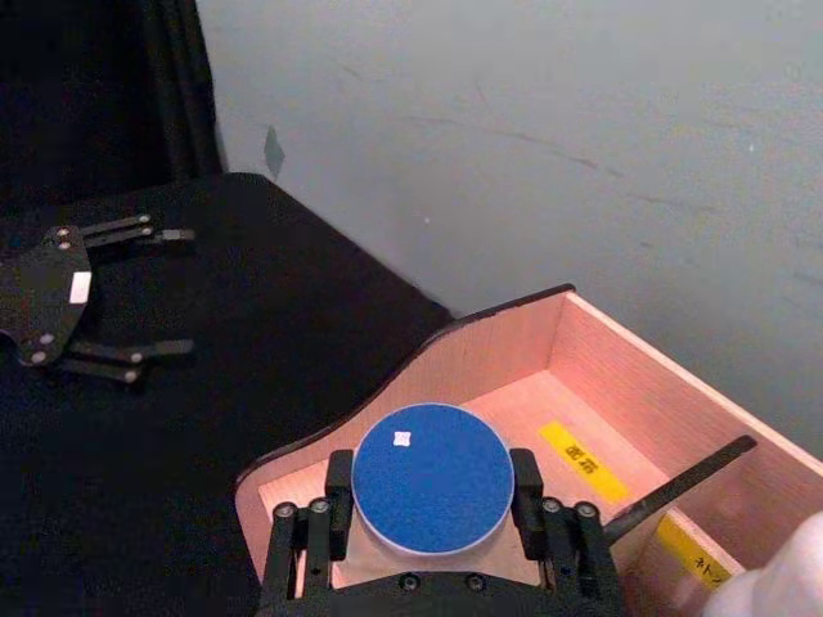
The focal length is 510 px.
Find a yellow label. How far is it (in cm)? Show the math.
Pixel: (570, 449)
Edges: (545, 425), (622, 499)
Apparent size = √((622 − 545)² + (499 − 425)²) = 107 px
Real size ≈ 5.0 cm
Distance = focal length × real size ÷ apparent size = 510 × 5.0 ÷ 107 = 23.8 cm
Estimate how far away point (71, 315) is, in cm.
25.3
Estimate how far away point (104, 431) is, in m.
0.357
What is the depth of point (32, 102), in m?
0.701
